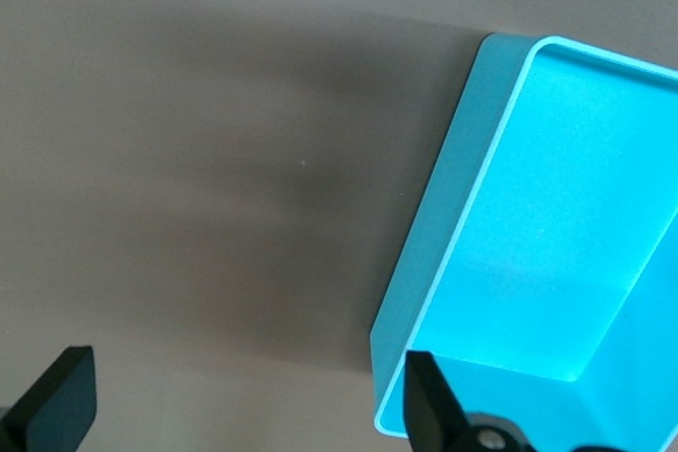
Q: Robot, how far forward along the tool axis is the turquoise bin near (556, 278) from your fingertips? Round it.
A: 12 inches
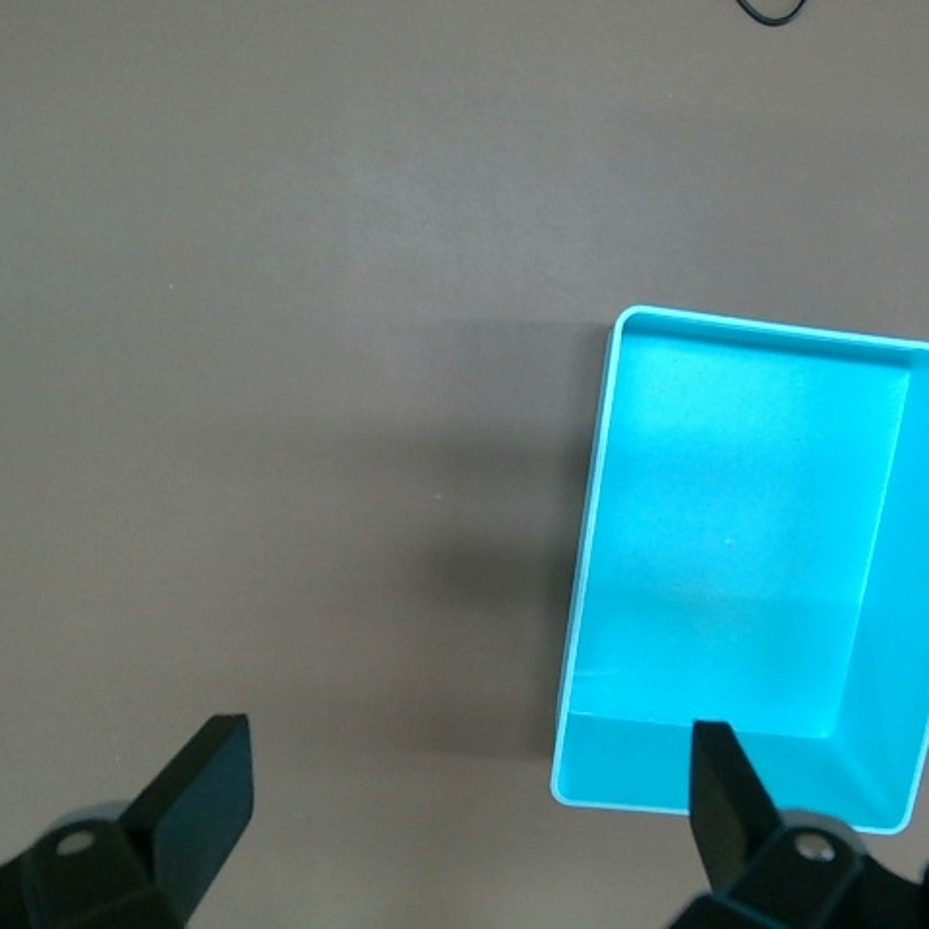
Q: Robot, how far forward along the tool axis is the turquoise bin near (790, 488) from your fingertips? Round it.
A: 15 inches
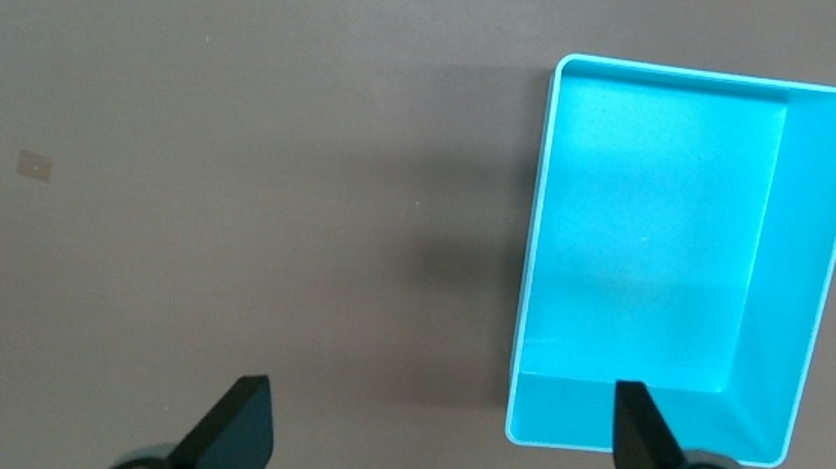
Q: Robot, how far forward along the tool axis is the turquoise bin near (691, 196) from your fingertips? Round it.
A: 15 inches
